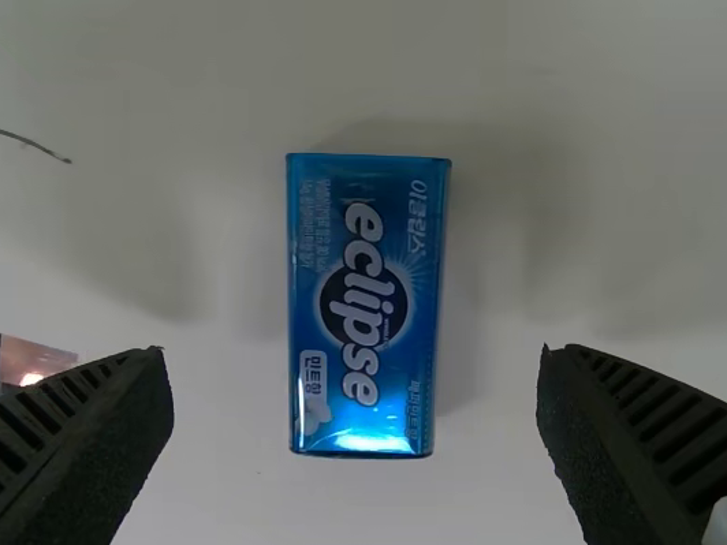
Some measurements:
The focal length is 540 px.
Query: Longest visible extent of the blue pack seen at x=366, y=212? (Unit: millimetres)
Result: 75 millimetres
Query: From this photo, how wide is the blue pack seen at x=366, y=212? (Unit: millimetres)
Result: 36 millimetres
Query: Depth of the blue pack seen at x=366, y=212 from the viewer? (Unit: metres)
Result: 0.127 metres
